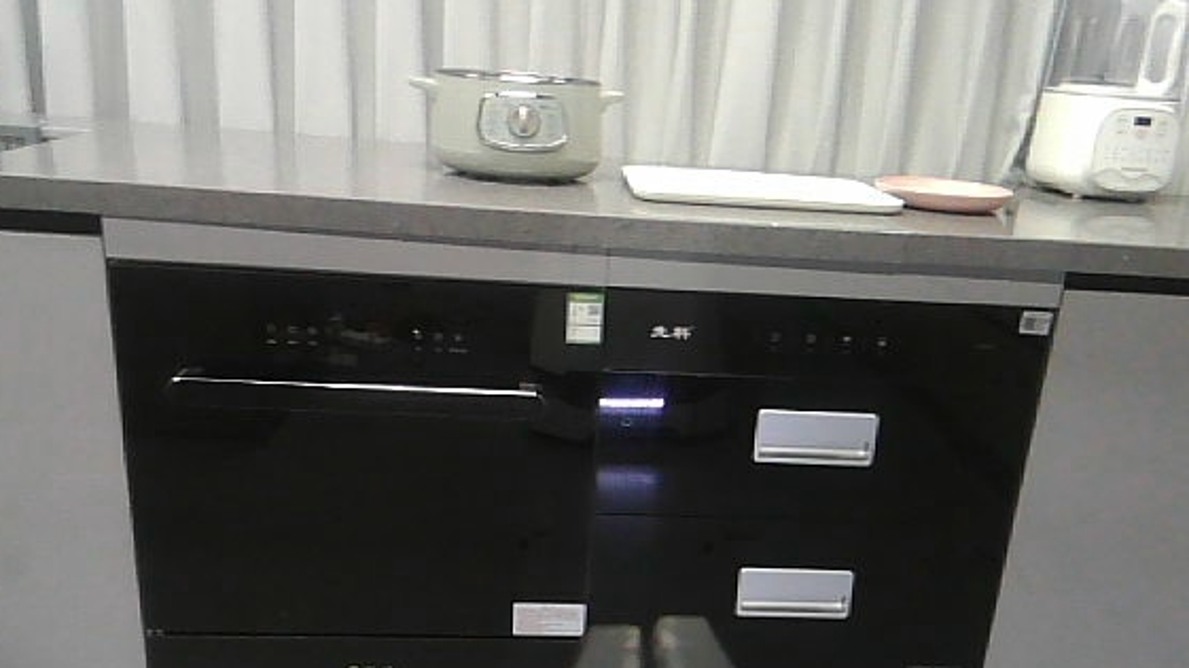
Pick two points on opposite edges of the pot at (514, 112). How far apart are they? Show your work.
Real span ≈ 13.6 cm
Edge pixels: (511, 179), (516, 73)
Apparent span = sqrt((516 - 511)^2 + (179 - 73)^2) = 106 px
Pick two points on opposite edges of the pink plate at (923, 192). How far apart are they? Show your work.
Real span ≈ 18.1 cm
Edge pixels: (877, 187), (1006, 202)
Apparent span = sqrt((1006 - 877)^2 + (202 - 187)^2) = 130 px
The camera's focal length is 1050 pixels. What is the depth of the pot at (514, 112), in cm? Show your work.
Distance from the camera = focal length * real span / apparent span = 1050 * 13.6 / 106 = 134.7 cm
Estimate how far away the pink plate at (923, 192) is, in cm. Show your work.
Distance from the camera = focal length * real span / apparent span = 1050 * 18.1 / 130 = 146.2 cm
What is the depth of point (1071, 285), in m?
1.348
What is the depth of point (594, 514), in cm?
140.9
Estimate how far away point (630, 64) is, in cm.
181.4
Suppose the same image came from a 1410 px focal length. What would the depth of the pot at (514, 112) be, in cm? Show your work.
Distance from the camera = focal length * real span / apparent span = 1410 * 13.6 / 106 = 180.9 cm
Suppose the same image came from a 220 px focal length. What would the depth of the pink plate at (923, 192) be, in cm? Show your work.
Distance from the camera = focal length * real span / apparent span = 220 * 18.1 / 130 = 30.6 cm
